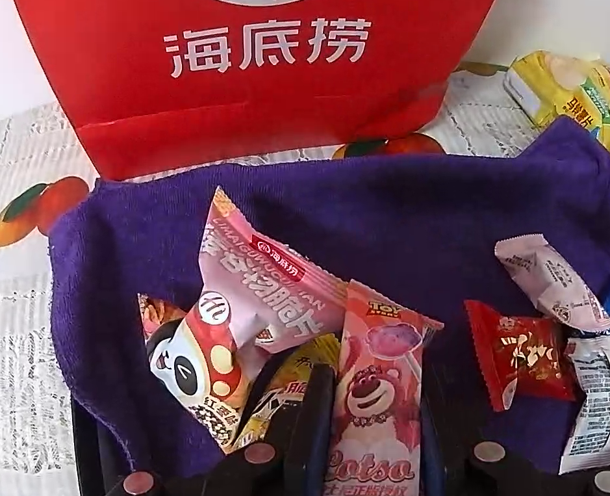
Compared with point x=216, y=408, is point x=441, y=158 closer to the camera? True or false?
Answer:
false
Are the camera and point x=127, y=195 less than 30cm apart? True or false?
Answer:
true
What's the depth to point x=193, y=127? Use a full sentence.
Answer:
Judging by eye, point x=193, y=127 is 21.2cm from the camera.
